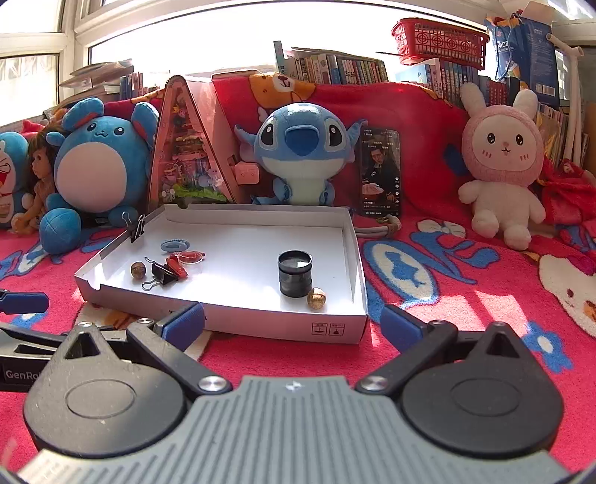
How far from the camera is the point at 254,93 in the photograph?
0.462 metres

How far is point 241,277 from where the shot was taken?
30.5 centimetres

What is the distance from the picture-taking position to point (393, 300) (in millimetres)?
271

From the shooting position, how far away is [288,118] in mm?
373

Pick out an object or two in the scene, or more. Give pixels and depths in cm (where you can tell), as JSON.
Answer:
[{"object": "phone", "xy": [382, 171], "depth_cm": 46.7}, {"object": "black binder clip", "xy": [161, 276], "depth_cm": 28.3}, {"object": "shallow white box", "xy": [261, 323], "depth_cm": 21.9}, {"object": "pink rabbit", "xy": [503, 164], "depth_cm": 36.0}, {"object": "black cylinder", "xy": [294, 273], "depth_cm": 26.6}, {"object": "clear lens", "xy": [191, 256]}]

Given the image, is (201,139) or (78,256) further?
(201,139)

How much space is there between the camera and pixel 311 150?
37.9 centimetres

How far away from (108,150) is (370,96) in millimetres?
477

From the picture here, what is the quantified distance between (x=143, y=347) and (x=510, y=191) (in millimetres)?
524

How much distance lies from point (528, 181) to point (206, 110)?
561 millimetres

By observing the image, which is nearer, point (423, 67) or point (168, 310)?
point (168, 310)

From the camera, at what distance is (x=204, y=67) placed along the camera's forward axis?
2.086 feet

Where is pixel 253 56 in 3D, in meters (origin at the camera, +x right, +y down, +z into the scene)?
(-0.107, -0.477, 0.617)

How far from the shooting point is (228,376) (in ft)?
0.631

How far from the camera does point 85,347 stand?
0.067m

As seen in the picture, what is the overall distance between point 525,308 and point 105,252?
51.4 centimetres

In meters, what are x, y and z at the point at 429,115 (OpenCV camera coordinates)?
(0.250, -0.223, 0.434)

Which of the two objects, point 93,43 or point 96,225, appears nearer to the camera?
point 96,225
